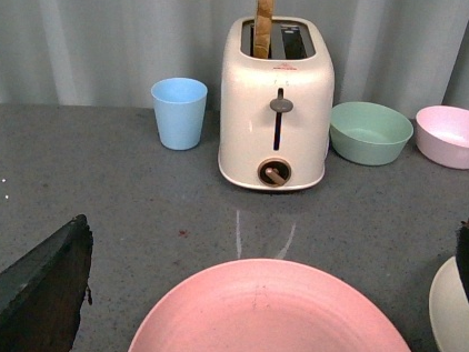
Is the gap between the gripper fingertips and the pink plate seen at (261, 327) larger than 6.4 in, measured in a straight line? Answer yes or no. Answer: yes
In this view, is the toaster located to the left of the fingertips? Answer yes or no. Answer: no
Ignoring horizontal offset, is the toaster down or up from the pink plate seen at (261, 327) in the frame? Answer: up
